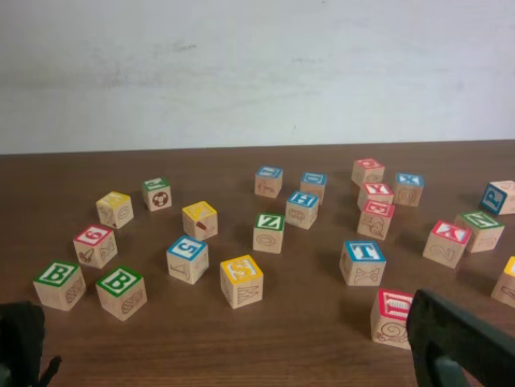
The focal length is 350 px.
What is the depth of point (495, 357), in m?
0.064
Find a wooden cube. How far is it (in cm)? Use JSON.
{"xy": [120, 286], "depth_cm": 29.5}
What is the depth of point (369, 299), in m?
0.315
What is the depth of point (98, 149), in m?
0.628
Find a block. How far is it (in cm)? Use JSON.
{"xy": [241, 275], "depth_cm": 30.3}
